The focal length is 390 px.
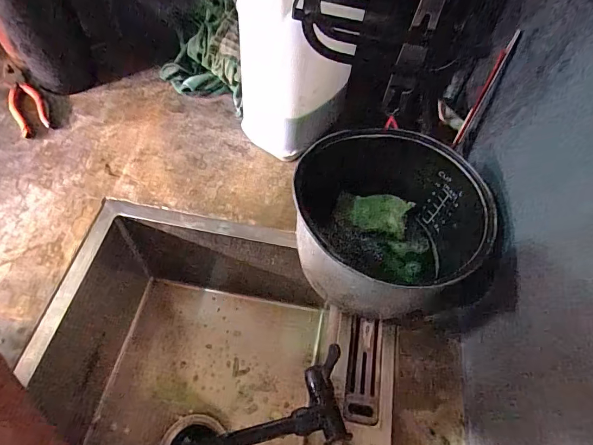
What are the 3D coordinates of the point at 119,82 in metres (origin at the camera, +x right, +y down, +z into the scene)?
(-0.330, -0.261, 0.723)

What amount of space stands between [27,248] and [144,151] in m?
0.221

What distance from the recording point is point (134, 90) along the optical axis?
72.5cm

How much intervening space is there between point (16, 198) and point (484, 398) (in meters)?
0.700

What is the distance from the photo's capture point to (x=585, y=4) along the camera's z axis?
418mm

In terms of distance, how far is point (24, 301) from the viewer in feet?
1.640

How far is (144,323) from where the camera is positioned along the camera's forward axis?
0.690 meters

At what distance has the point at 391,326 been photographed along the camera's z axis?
515 mm

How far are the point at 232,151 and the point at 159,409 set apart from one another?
0.441 m

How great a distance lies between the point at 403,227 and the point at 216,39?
0.434 metres

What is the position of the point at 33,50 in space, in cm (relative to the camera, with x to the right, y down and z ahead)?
(-42.9, -28.2, 63.4)

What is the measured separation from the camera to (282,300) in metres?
0.726

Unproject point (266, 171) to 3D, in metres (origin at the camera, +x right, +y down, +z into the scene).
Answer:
(-0.050, -0.084, 0.643)

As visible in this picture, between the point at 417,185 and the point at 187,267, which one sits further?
the point at 187,267

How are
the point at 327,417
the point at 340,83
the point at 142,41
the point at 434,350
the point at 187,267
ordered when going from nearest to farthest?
the point at 327,417 < the point at 434,350 < the point at 340,83 < the point at 187,267 < the point at 142,41

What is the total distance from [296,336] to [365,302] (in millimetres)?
285

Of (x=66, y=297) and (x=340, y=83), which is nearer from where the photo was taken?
(x=66, y=297)

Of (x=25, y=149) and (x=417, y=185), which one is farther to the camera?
(x=25, y=149)

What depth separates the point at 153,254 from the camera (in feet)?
2.169

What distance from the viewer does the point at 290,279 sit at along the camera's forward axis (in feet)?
2.131

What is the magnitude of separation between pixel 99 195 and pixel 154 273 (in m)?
0.184

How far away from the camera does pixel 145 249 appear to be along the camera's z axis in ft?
2.122

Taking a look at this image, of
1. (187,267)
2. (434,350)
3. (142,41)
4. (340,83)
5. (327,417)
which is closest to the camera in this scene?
(327,417)
